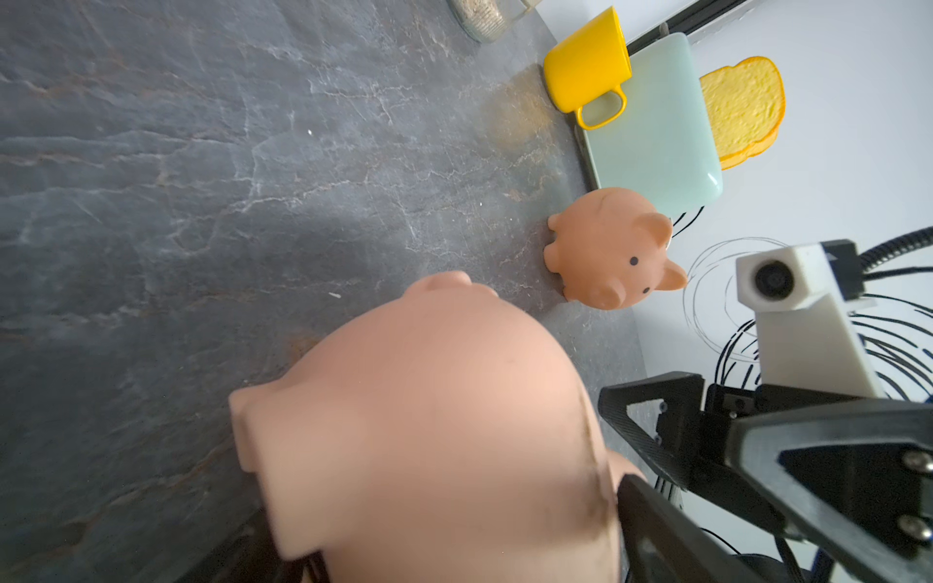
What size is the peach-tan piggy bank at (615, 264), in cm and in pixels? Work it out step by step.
Physical size ≈ 10.9 cm
Endpoints: (591, 192), (630, 306)
Size in pixels = √((630 - 591)² + (306 - 192)²) = 120 px
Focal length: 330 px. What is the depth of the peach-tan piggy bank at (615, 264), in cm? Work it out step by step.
Depth = focal length · physical size / size in pixels = 330 · 10.9 / 120 = 30.0 cm
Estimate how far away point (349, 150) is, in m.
0.167
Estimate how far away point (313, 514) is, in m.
0.061
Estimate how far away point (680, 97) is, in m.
0.425
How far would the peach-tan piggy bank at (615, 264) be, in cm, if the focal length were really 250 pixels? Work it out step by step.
Depth = focal length · physical size / size in pixels = 250 · 10.9 / 120 = 22.7 cm
